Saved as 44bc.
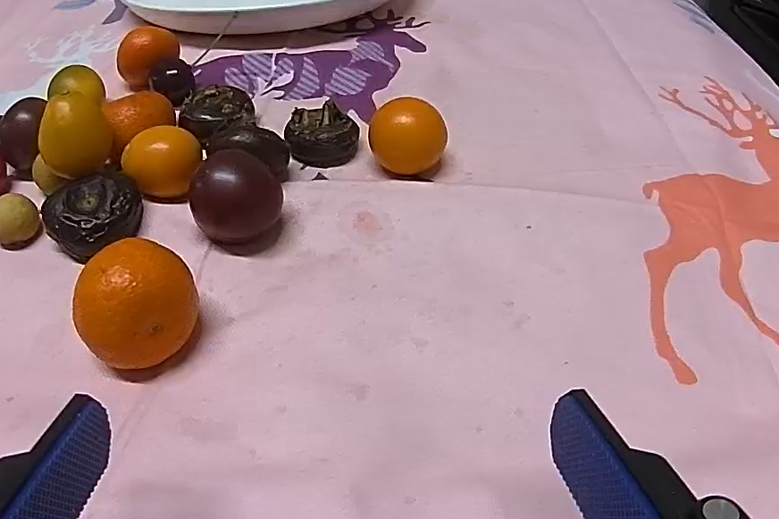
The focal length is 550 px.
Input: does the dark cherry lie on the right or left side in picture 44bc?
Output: Left.
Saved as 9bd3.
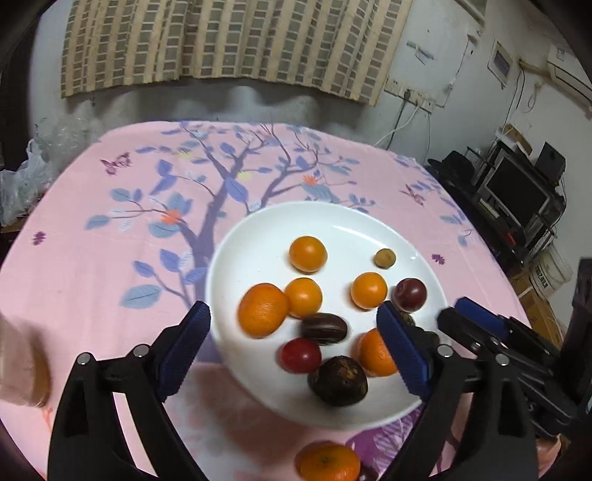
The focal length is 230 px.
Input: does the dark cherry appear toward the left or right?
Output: Right.
